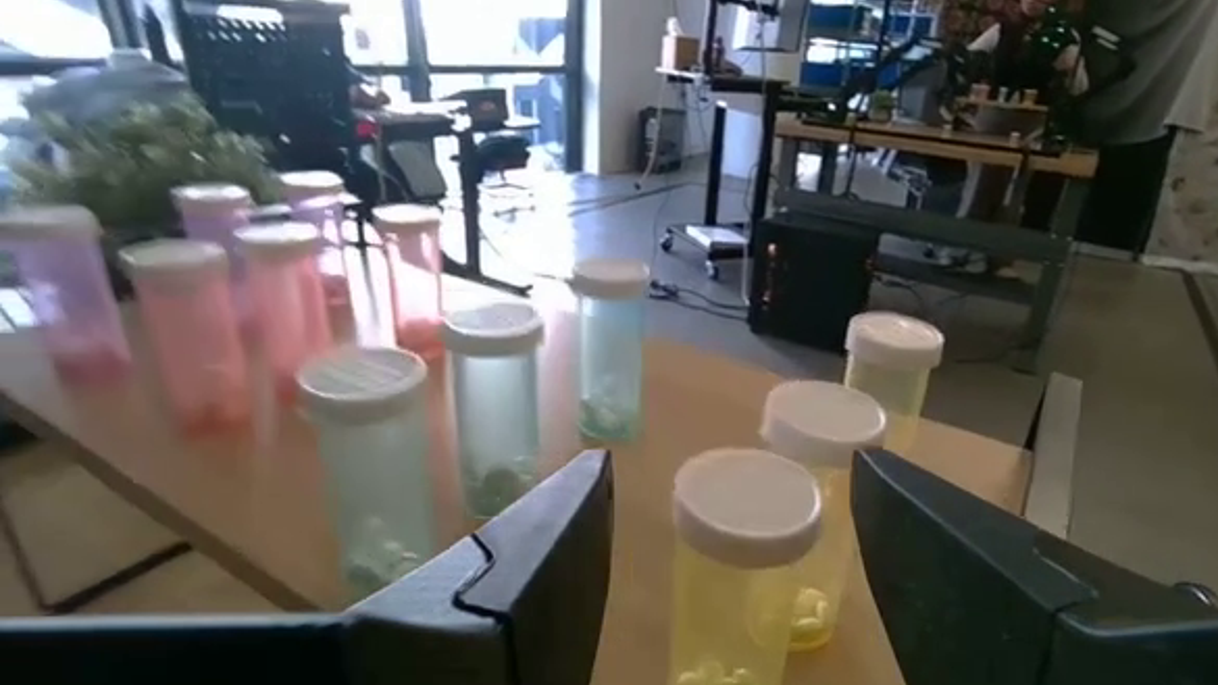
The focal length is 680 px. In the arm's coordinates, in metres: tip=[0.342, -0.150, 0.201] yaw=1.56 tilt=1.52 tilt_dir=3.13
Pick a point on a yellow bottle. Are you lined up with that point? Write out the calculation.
Yellow bottle: pixel (746, 494)
Spot straight below the gripper: (737, 541)
Error right in the picture ≈ 0.001 m
Error up in the picture ≈ 0.005 m
Picture right, in the arm's axes = (cos(yaw), sin(yaw)) = (cos(1.56), sin(1.56)) = (0.011, 1.000)
Picture up, in the arm's axes = (-sin(yaw), cos(yaw)) = (-1.000, 0.011)
Move = error right × picture right + error up × picture up = 0.001 × (0.011, 1.000) + 0.005 × (-1.000, 0.011) = (-0.005, 0.001) m
New position = tip + move = (0.342, -0.150) + (-0.005, 0.001) = (0.337, -0.149) m
Distance to move = √((-0.005)² + 0.001²) = 0.005 m
Lined up (within 0.02 m)? 0.005 < 0.02, so yes
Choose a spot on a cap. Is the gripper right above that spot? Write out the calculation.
Cap: pixel (896, 340)
Spot straight below the gripper: (737, 541)
Error right in the picture ≈ 0.049 m
Error up in the picture ≈ 0.081 m
Picture right, in the arm's axes = (cos(yaw), sin(yaw)) = (cos(1.56), sin(1.56)) = (0.011, 1.000)
Picture up, in the arm's axes = (-sin(yaw), cos(yaw)) = (-1.000, 0.011)
Move = error right × picture right + error up × picture up = 0.049 × (0.011, 1.000) + 0.081 × (-1.000, 0.011) = (-0.080, 0.050) m
New position = tip + move = (0.342, -0.150) + (-0.080, 0.050) = (0.262, -0.100) m
Distance to move = √((-0.080)² + 0.050²) = 0.094 m
Lined up (within 0.02 m)? 0.094 ≥ 0.02, so no
